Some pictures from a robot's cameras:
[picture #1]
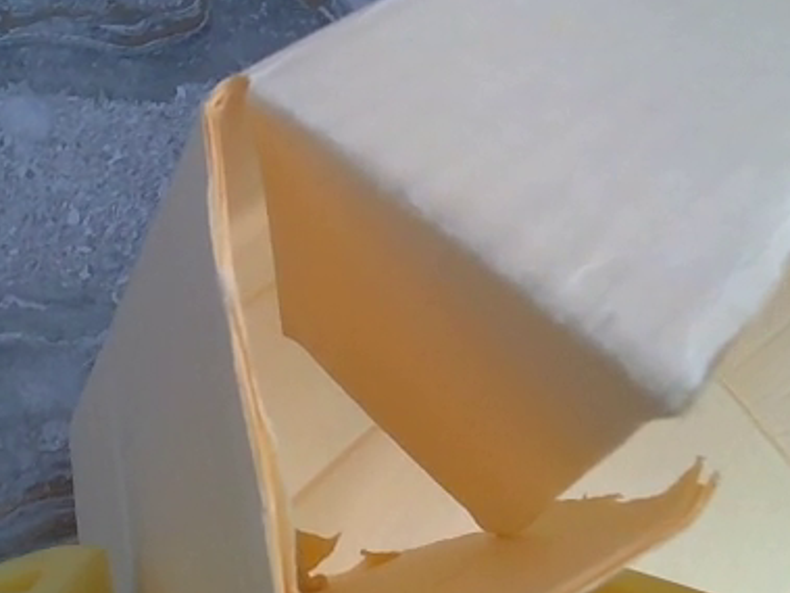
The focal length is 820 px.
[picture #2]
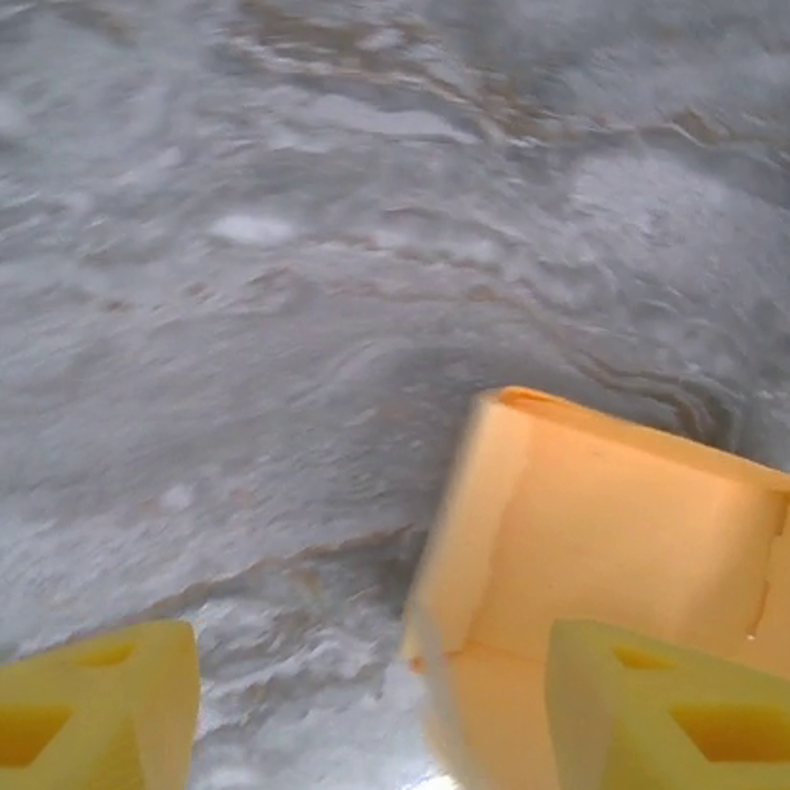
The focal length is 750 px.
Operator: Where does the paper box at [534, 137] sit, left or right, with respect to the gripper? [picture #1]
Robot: right
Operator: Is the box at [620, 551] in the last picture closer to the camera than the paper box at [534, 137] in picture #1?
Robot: no
